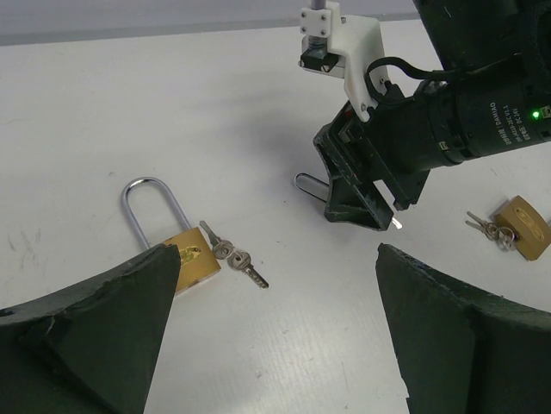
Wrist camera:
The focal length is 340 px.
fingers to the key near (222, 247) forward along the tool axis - 3.7 inches
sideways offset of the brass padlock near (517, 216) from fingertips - Right 11.4 inches
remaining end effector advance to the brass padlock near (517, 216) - 6.9 inches
